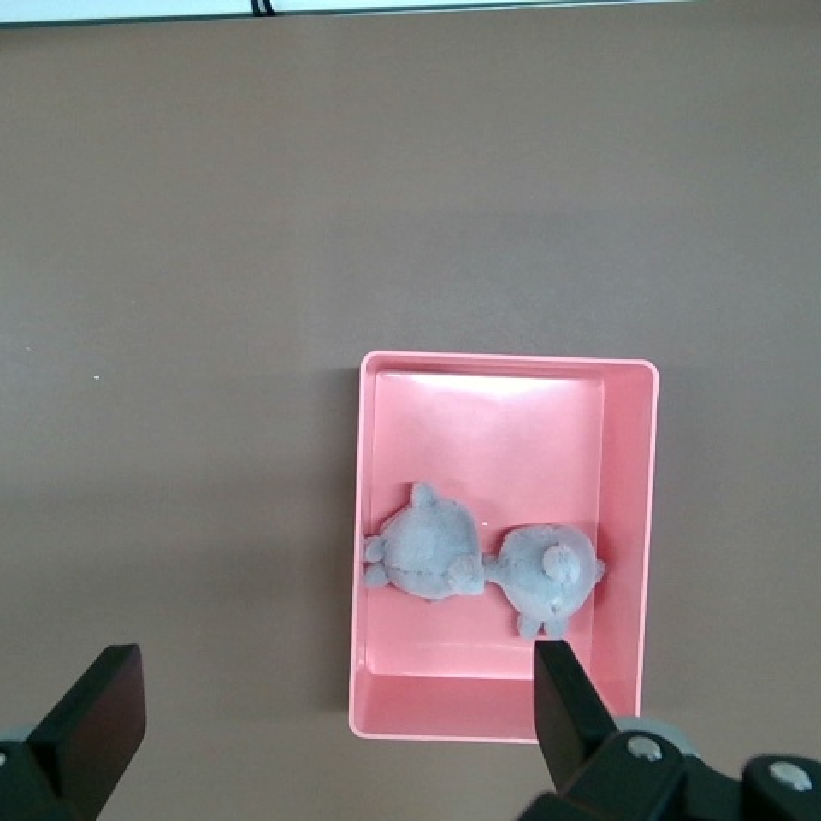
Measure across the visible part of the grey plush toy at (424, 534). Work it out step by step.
True span: about 9.7 cm
Endpoints: (424, 484), (424, 596)
Span in the image = 596 - 484 = 112 px
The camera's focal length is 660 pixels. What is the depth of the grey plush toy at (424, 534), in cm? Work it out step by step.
Distance = focal length * true span / span in the image = 660 * 9.7 / 112 = 57.2 cm
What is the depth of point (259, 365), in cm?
63.2
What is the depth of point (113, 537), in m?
0.640
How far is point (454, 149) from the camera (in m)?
0.622
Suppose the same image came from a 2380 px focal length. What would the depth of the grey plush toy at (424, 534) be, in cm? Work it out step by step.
Distance = focal length * true span / span in the image = 2380 * 9.7 / 112 = 206.1 cm
